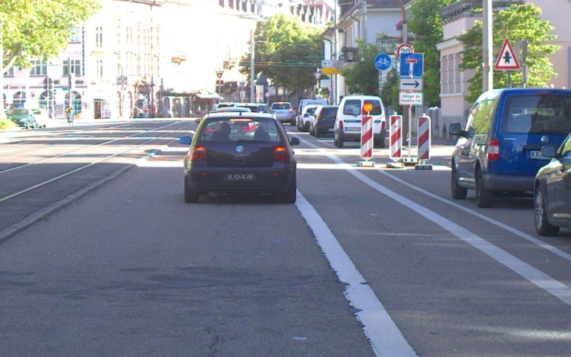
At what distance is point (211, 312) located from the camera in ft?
43.5

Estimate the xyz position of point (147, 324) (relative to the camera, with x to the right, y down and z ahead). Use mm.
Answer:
(-959, 1005, 12574)

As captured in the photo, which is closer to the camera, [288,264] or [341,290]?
[341,290]

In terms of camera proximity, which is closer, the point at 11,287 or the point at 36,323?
the point at 36,323

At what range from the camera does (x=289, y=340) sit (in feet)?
38.8

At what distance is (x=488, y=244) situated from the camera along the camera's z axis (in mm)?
19967

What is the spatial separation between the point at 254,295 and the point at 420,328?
231 cm

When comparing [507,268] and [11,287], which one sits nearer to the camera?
[11,287]

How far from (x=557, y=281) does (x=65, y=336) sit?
5.75 m

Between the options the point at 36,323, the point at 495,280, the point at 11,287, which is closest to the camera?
the point at 36,323

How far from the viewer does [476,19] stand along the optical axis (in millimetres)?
65733

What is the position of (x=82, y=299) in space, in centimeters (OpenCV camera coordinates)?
(-158, 93, 1407)

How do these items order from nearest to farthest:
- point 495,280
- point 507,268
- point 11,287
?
point 11,287 < point 495,280 < point 507,268

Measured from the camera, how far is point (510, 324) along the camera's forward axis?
12938 millimetres

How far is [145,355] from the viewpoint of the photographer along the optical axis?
11.0m

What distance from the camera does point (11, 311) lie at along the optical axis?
13138mm

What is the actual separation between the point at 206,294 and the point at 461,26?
5700cm

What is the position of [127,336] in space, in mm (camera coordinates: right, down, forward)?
(-1034, 1029, 11886)

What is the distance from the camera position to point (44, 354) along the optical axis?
11.0 m

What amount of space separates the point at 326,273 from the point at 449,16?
6205 cm

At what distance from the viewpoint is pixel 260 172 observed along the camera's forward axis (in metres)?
26.2

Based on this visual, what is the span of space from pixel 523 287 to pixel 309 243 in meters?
4.40

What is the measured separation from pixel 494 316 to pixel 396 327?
1049 millimetres
